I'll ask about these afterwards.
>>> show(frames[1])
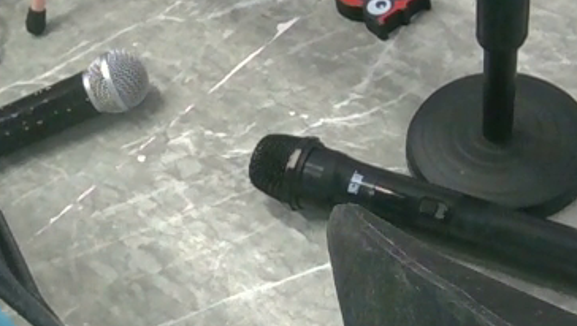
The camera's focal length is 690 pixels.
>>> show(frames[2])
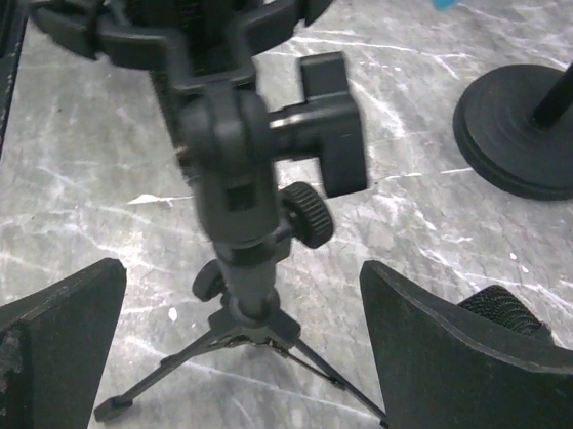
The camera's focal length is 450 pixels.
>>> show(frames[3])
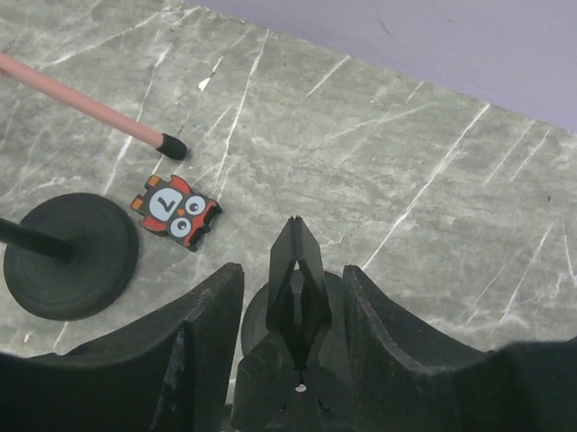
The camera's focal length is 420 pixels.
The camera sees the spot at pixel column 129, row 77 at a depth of 17 inches.
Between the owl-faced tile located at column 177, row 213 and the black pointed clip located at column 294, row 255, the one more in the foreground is the black pointed clip.
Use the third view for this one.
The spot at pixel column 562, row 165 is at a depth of 15 inches.
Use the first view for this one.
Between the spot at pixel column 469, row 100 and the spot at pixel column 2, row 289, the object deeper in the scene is the spot at pixel column 469, row 100.
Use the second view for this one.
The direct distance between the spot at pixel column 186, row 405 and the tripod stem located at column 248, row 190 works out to 8 inches.
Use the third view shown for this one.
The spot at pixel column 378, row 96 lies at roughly 16 inches from the camera.
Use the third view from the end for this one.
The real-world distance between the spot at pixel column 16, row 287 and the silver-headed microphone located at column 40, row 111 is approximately 13 inches.
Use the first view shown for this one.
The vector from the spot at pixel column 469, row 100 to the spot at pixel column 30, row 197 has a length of 13 inches.
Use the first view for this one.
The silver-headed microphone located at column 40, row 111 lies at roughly 21 inches from the camera.
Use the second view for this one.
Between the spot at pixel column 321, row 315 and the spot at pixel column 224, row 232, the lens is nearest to the spot at pixel column 224, row 232.
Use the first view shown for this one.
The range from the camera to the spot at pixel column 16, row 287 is 10 inches.
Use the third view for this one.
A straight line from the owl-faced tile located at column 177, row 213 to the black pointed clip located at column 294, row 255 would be 11 inches long.
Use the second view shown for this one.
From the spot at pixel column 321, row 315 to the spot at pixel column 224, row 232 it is 8 inches.
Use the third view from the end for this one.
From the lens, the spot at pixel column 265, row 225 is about 19 inches away.
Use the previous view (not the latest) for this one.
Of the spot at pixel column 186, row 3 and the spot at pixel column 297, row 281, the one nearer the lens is the spot at pixel column 186, row 3.
